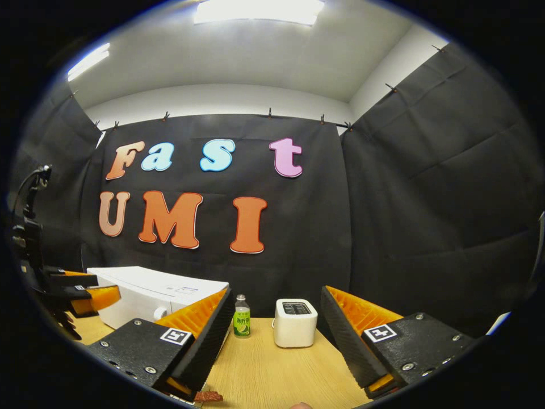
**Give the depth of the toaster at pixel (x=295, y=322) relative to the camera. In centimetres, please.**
around 43.4 centimetres

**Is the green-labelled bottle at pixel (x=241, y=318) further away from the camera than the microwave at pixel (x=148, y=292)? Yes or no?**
yes

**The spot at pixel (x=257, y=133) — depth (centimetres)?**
around 105.0 centimetres

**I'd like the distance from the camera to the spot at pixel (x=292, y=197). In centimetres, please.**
around 96.3 centimetres

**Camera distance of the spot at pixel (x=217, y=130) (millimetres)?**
around 1027 millimetres

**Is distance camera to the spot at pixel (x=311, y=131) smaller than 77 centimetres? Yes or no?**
no

